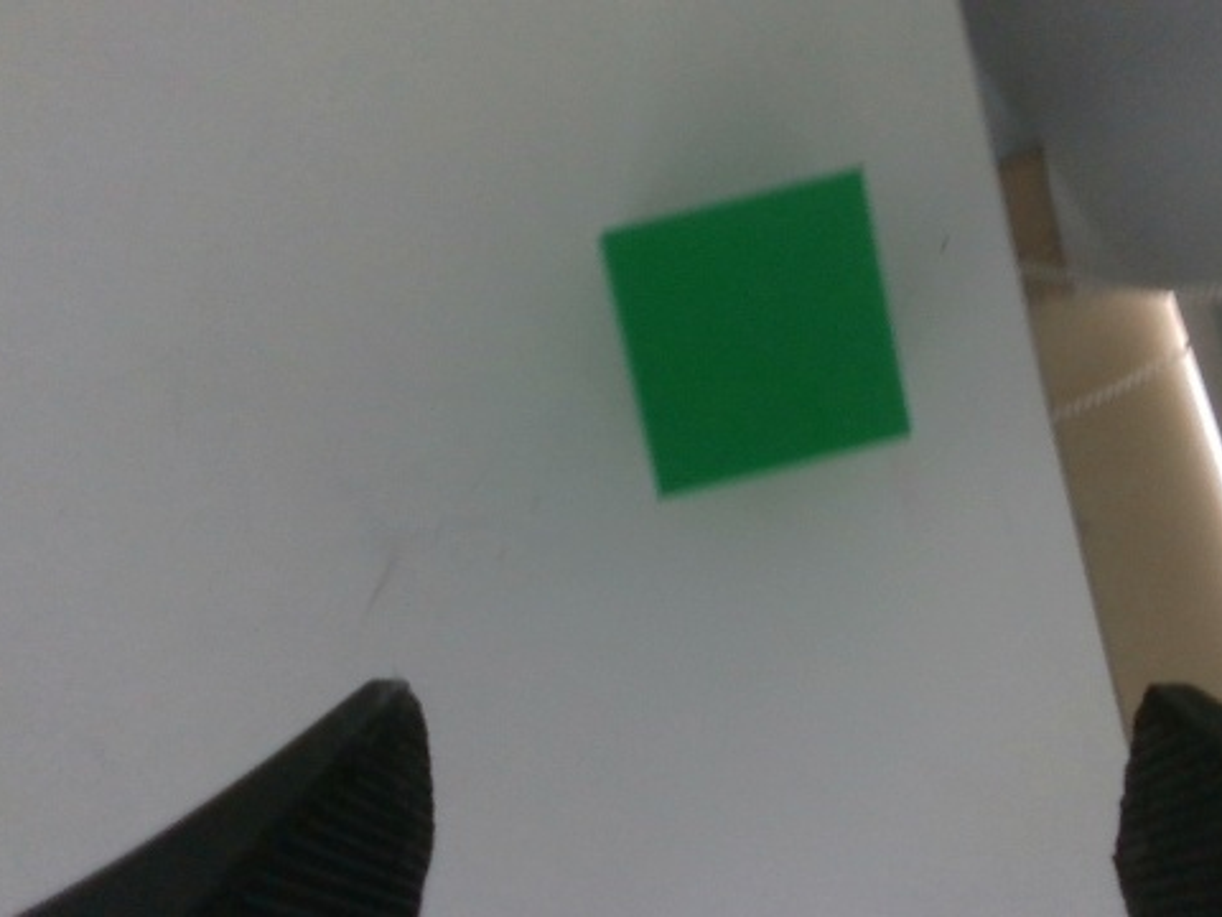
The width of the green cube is 2 inches.
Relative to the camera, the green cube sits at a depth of 8 inches.
